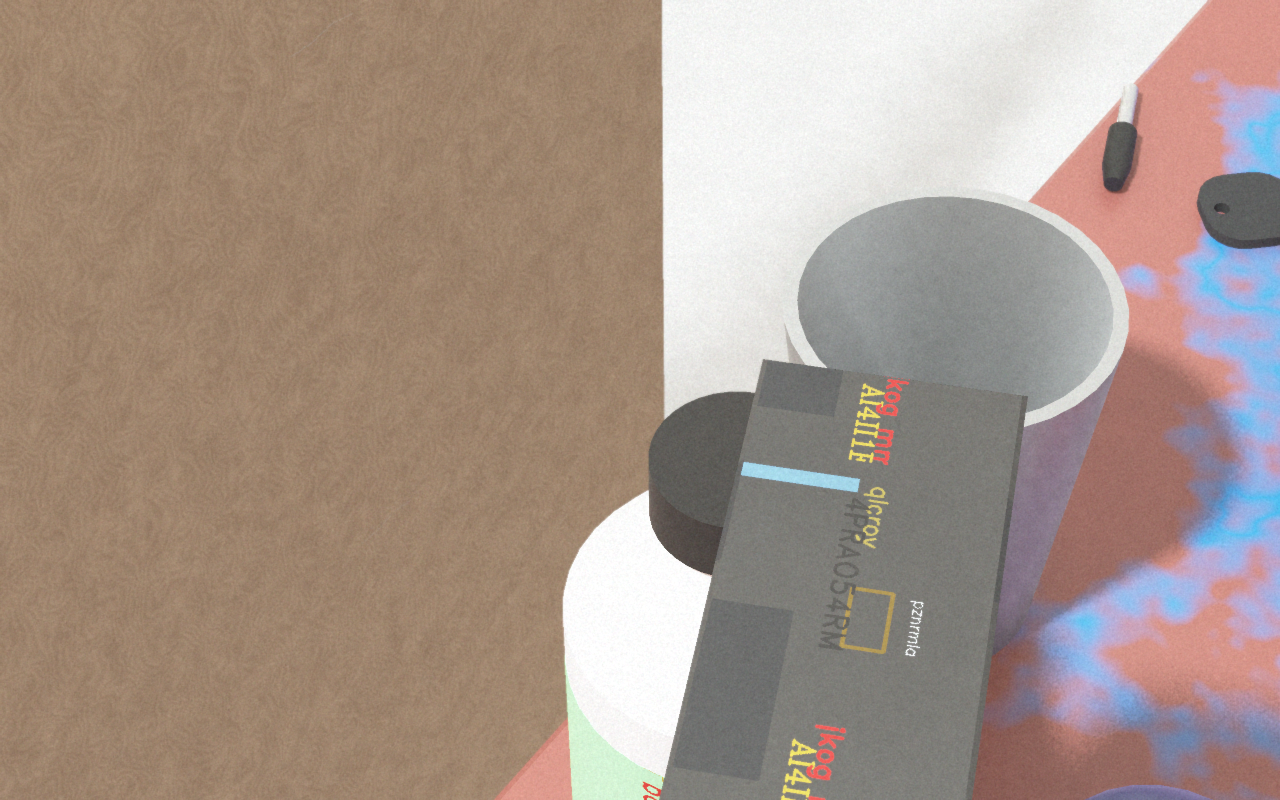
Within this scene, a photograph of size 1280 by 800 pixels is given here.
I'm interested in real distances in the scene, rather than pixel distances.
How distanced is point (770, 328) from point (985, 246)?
43.03 inches

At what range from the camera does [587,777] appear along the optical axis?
0.47 meters

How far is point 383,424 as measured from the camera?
3.403ft

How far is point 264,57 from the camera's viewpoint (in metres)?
0.86

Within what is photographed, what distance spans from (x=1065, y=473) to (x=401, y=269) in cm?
52.3

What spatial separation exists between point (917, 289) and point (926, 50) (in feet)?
4.24

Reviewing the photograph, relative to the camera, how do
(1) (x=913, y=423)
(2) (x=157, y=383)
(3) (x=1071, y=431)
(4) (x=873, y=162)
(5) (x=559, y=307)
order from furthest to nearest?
(4) (x=873, y=162)
(5) (x=559, y=307)
(2) (x=157, y=383)
(3) (x=1071, y=431)
(1) (x=913, y=423)

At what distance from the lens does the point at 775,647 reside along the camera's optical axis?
0.33 m

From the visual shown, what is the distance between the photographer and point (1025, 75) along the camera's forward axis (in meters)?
1.78

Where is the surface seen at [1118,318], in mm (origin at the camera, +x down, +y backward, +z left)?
(-16, -499, -93)

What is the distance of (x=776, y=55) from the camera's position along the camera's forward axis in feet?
5.91

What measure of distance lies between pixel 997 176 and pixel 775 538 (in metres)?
1.41

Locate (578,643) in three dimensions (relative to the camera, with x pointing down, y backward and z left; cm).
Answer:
(4.2, -44.5, 1.1)

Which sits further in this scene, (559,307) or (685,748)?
(559,307)

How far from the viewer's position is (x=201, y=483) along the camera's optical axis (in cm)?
94.3

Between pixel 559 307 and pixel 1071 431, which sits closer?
pixel 1071 431

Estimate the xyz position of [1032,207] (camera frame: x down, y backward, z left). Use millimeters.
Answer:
(-39, -521, -80)

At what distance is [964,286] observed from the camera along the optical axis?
0.54 meters

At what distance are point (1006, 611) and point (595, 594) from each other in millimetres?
129

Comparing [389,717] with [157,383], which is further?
[389,717]

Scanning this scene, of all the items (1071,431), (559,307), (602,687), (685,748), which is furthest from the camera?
(559,307)

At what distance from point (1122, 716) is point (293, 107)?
441mm

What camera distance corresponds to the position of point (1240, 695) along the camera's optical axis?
0.55 m
